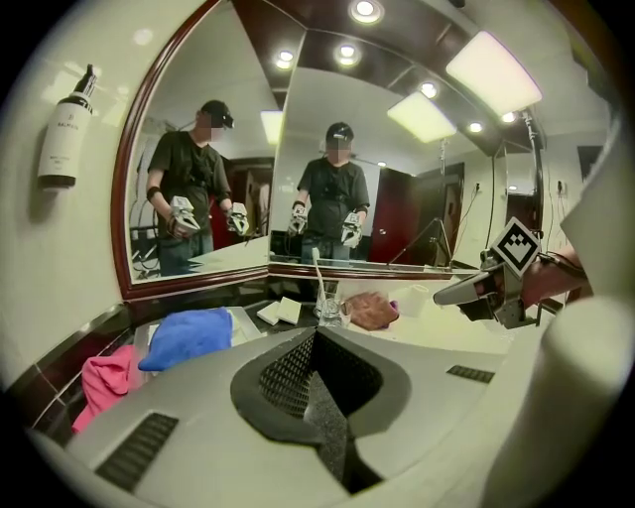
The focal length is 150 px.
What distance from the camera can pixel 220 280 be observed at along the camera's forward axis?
34.9cm

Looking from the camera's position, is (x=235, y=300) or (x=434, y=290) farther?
(x=434, y=290)

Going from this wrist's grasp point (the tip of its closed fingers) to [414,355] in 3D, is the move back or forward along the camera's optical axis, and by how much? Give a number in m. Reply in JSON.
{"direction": "back", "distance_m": 0.057}

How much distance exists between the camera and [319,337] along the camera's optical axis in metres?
0.096

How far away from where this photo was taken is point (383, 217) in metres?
1.819

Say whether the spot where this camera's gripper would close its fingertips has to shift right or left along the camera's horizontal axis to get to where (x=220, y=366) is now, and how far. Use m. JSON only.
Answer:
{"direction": "left", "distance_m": 0.049}

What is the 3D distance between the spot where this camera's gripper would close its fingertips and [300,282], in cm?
37.8

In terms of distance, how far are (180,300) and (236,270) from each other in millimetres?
162

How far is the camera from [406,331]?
14.85 inches

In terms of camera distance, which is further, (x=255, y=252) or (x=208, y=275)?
(x=255, y=252)

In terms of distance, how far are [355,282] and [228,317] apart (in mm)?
399

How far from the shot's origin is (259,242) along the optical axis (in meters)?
0.422

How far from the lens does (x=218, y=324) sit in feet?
0.808

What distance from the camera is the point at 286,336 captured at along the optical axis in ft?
0.298

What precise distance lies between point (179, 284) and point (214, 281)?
0.087 m

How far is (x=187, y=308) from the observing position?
291 mm

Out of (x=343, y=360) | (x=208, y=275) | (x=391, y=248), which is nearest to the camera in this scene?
(x=343, y=360)

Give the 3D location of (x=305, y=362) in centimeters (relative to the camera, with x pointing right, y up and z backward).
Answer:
(-0.5, -7.2, -8.3)

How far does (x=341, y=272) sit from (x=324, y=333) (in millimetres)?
408

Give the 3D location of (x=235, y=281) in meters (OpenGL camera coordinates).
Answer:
(-0.213, -0.083, -0.379)

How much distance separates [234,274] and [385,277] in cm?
49.9

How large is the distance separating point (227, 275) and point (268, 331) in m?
0.181

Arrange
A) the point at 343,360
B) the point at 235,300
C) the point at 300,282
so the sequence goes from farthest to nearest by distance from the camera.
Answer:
1. the point at 300,282
2. the point at 235,300
3. the point at 343,360

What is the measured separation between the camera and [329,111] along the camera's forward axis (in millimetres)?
1296

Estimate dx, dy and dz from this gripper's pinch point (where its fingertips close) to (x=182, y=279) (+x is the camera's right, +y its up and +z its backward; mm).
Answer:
(-312, -13, -168)

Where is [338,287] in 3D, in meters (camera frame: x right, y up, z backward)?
(0.086, -0.125, -0.500)

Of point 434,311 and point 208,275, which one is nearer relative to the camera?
point 208,275
